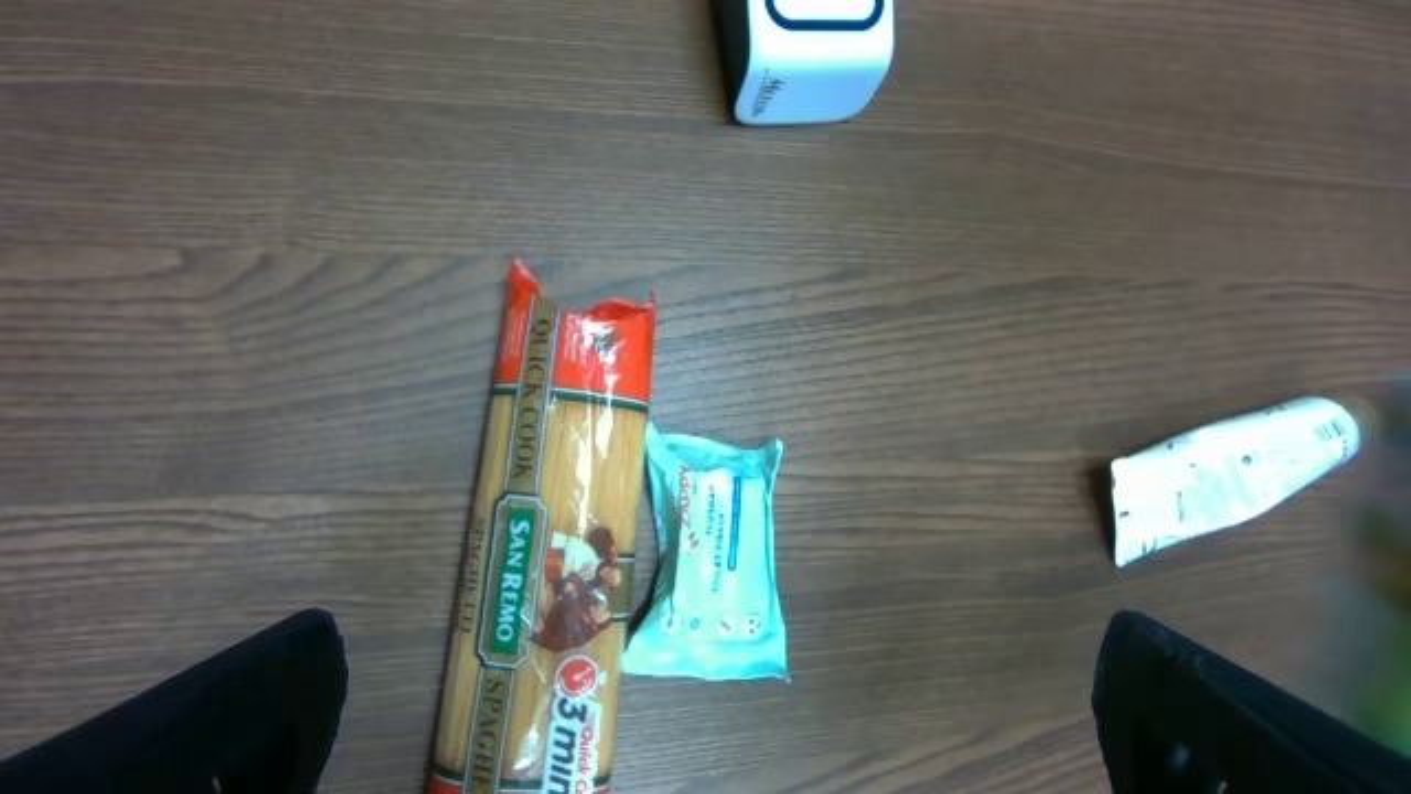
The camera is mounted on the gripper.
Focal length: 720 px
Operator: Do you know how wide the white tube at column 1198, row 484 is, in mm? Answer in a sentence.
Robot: The real-world width of the white tube at column 1198, row 484 is close to 66 mm.
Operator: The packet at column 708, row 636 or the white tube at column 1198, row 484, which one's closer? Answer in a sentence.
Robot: Of the white tube at column 1198, row 484 and the packet at column 708, row 636, nearest the camera position is the packet.
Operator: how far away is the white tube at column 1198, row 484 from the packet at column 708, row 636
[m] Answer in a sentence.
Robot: From the packet at column 708, row 636 to the white tube at column 1198, row 484 it is 0.335 m.
